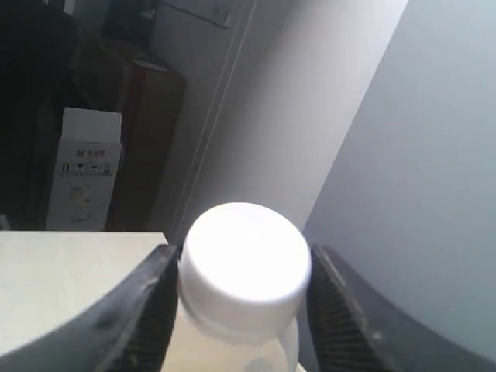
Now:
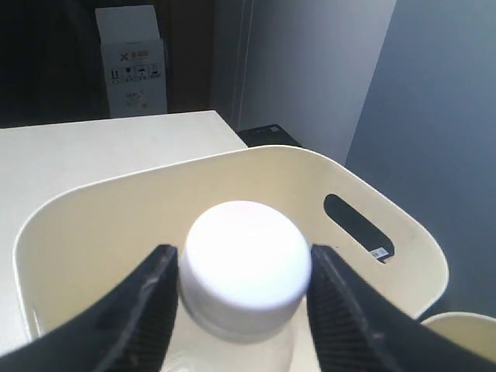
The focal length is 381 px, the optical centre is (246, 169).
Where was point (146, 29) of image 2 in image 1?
[109, 133]
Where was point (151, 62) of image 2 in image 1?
[105, 161]
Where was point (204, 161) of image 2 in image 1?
hidden
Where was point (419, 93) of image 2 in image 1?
[342, 248]
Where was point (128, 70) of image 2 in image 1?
[80, 165]
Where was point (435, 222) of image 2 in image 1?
out of view
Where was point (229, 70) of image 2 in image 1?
[179, 179]
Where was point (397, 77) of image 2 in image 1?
[325, 230]
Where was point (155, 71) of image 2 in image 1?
[107, 170]
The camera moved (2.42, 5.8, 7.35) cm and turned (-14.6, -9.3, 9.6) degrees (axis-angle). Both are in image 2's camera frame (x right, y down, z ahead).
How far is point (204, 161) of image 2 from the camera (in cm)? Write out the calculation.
In image 1: hidden, so can't triangulate
Estimated depth ≈ 30.8 cm
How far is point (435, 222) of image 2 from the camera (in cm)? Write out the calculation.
In image 1: out of view, so can't triangulate
Estimated depth ≈ 72.7 cm
